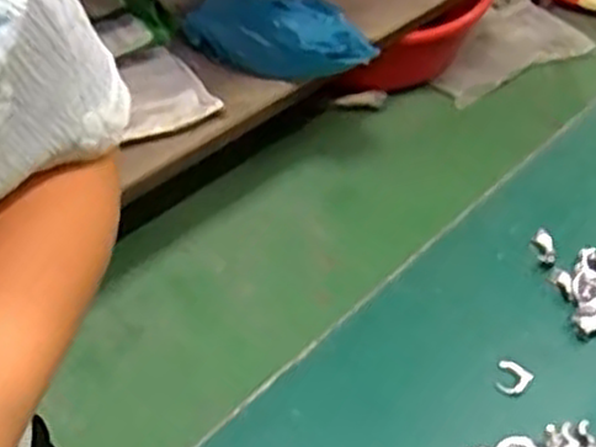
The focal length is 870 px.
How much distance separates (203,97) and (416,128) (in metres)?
0.467

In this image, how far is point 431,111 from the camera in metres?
1.614

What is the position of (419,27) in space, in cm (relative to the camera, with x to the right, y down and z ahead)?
(21.4, -34.8, 156.9)

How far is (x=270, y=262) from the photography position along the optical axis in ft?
4.530

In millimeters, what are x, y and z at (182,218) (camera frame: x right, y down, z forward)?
(-188, -8, 1405)

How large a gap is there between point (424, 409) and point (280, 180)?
3.792 ft

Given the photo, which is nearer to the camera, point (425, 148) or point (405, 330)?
point (405, 330)

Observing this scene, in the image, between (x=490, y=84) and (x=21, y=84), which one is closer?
(x=21, y=84)

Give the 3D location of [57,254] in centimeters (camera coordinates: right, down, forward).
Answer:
(-9.5, 1.2, 33.8)

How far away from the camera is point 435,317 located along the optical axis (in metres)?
0.374

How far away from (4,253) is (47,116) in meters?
0.054

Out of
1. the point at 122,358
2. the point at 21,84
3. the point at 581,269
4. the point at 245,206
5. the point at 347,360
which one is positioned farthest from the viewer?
the point at 245,206

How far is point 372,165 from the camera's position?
149.8 cm

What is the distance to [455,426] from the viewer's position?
331 mm

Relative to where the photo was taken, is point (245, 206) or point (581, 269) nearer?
point (581, 269)

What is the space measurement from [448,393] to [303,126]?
1.243m

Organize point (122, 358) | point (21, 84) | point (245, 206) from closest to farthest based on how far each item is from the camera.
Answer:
1. point (21, 84)
2. point (122, 358)
3. point (245, 206)

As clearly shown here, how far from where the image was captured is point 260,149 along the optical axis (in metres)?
1.539

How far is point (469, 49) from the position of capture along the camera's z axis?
1.735 m

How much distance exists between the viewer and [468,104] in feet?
5.447

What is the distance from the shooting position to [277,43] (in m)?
1.292

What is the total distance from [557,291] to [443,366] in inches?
2.60

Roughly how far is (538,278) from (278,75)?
0.968 m
